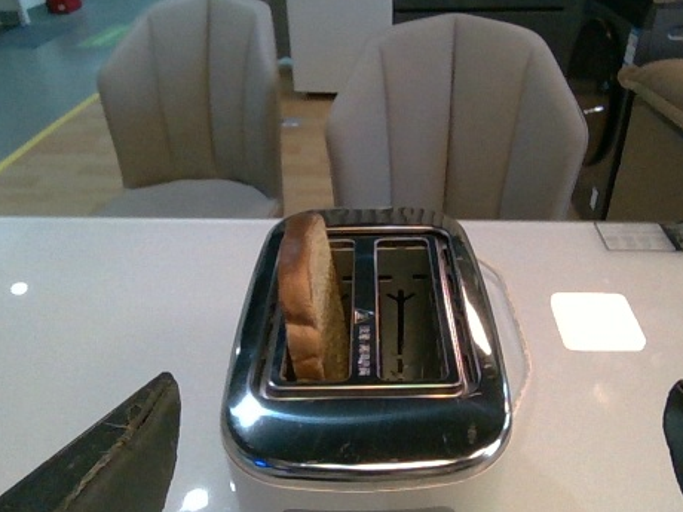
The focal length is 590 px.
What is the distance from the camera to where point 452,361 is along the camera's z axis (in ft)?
1.06

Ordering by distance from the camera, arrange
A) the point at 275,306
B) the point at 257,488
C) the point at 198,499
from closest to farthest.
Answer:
the point at 257,488, the point at 275,306, the point at 198,499

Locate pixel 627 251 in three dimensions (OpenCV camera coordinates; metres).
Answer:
(0.373, -0.006, 0.750)

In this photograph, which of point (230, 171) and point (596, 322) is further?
point (230, 171)

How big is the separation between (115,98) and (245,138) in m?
0.32

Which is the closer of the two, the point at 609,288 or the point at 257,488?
the point at 257,488

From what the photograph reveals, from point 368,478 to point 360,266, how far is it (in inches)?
6.75

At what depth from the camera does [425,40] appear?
3.767 feet

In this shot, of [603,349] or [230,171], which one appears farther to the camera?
[230,171]

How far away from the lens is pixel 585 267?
0.73 meters

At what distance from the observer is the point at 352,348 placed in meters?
0.34

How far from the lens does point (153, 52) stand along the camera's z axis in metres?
1.45

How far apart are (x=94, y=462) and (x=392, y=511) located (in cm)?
22.8

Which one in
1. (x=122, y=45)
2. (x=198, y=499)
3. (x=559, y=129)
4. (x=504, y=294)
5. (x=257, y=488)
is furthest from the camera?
(x=122, y=45)

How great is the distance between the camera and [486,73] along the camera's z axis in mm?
1150

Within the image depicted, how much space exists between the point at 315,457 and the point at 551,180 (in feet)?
3.18

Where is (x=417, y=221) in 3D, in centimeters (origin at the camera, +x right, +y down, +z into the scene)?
(5.8, -2.6, 44.6)

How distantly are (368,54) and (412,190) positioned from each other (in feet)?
0.95

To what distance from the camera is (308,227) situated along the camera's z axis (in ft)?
1.23

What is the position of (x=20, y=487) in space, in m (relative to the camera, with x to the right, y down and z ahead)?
(-0.039, 0.028, 0.073)

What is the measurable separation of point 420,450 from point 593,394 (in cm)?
34.4

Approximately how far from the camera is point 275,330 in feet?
1.16

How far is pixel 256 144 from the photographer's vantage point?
1499 millimetres
